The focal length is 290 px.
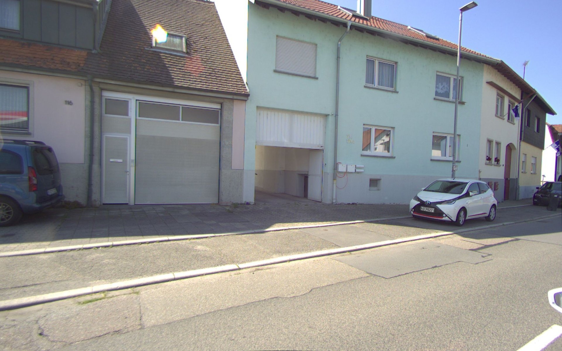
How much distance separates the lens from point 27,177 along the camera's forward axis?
6.48 metres

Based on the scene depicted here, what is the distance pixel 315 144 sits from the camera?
1208cm

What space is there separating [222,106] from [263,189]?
584 centimetres

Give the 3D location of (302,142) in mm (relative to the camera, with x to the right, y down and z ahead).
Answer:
(807, -1392, 11846)

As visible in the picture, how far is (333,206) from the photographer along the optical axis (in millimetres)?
10777

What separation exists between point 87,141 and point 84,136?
0.15 metres

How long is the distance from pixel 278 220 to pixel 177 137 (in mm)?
4847

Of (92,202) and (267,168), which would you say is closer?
(92,202)

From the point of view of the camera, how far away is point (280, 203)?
420 inches

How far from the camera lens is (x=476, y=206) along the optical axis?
9959mm

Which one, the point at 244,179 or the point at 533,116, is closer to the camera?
the point at 244,179

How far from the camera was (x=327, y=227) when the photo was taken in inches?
299

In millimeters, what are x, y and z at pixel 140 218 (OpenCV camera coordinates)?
(-3569, 978, 7184)

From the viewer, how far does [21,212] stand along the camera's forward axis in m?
7.21

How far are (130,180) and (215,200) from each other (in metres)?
2.87

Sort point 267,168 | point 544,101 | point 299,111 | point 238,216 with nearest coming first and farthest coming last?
point 238,216 → point 299,111 → point 267,168 → point 544,101

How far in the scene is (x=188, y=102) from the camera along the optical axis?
1017cm

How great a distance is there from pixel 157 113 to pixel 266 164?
24.2 ft

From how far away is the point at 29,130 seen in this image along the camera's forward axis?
823 cm

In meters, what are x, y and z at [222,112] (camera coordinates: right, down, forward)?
(-2.16, -2.22, 10.24)

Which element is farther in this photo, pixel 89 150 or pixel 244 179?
pixel 244 179

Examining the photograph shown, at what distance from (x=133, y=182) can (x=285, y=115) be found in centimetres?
601

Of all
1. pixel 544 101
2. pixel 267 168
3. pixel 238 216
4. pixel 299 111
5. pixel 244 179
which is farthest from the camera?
pixel 544 101
